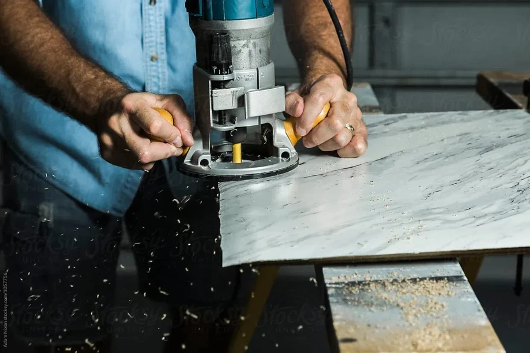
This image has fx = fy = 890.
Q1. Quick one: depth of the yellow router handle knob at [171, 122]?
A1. About 1.171m.

